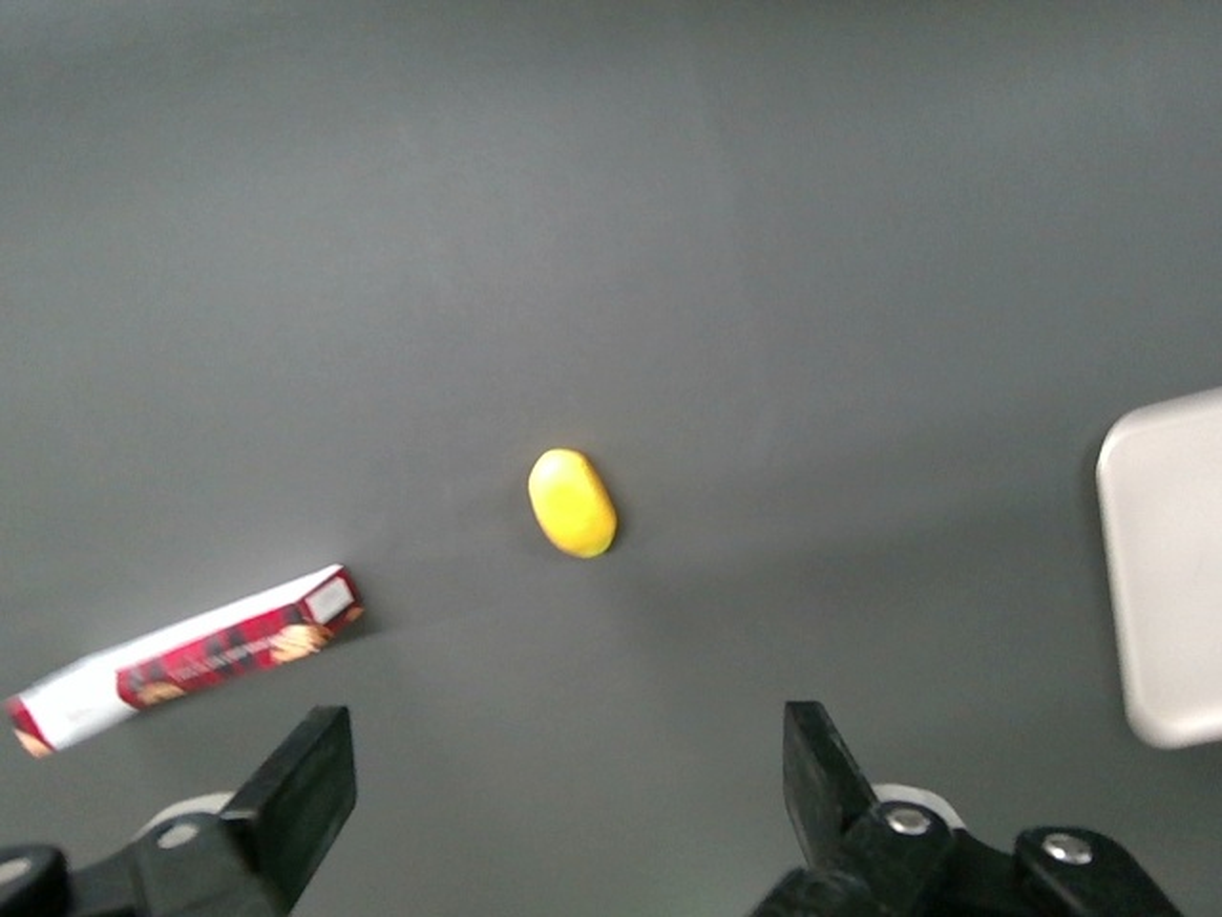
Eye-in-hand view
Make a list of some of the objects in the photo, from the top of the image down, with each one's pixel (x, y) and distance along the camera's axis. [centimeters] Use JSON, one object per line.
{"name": "white plastic tray", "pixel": [1159, 469], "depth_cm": 55.0}
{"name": "red white box", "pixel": [291, 621], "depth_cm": 51.0}

